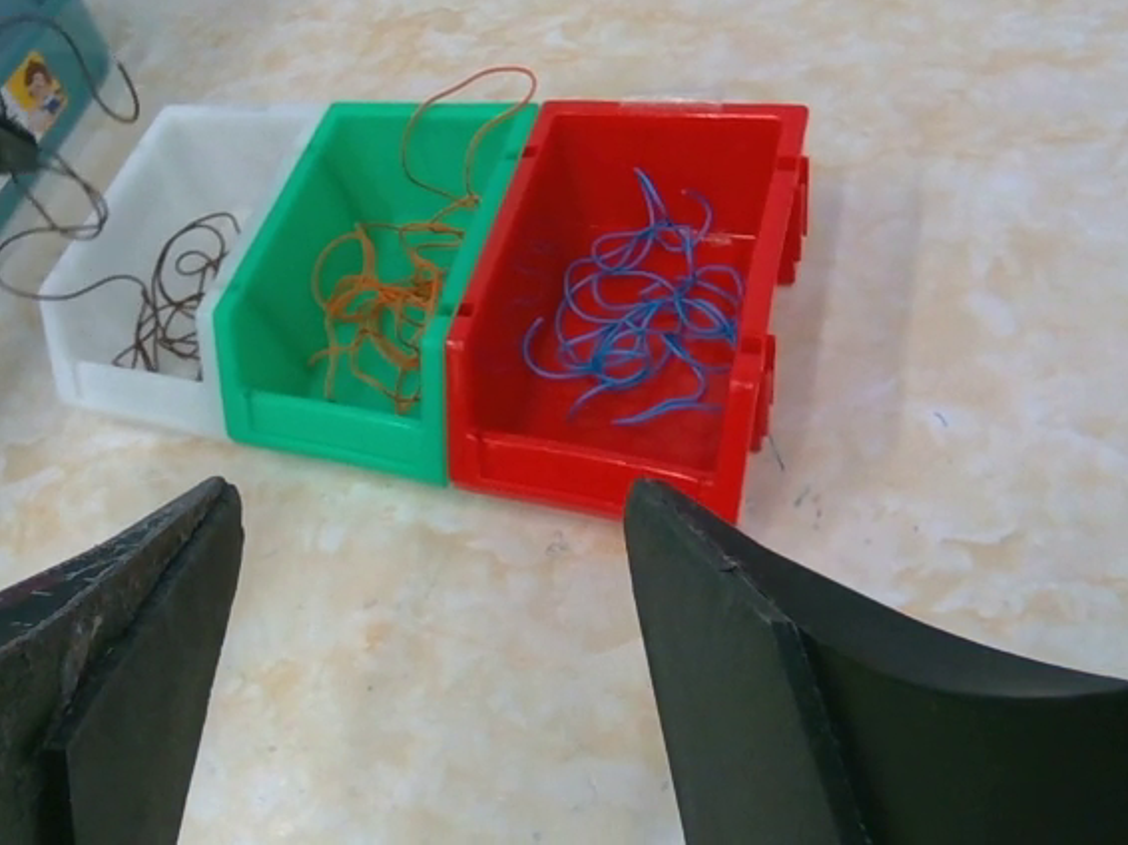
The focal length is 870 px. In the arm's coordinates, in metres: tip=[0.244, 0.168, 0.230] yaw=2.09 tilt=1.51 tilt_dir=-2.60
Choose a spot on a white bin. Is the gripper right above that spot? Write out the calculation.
White bin: at (208, 166)
Where the gripper would land: (627, 763)
Error right in the image ≈ -0.211 m
Error up in the image ≈ 0.346 m
Image right, in the arm's axes = (cos(yaw), sin(yaw)) = (cos(2.09), sin(2.09)) = (-0.496, 0.868)
Image up, in the arm's axes = (-sin(yaw), cos(yaw)) = (-0.868, -0.496)
Move = error right × image right + error up × image up = -0.211 × (-0.496, 0.868) + 0.346 × (-0.868, -0.496) = (-0.196, -0.355) m
New position = tip + move = (0.244, 0.168) + (-0.196, -0.355) = (0.048, -0.187) m
Distance to move = √((-0.196)² + (-0.355)²) = 0.406 m
Lined up (within 0.02 m)? 0.406 ≥ 0.02, so no
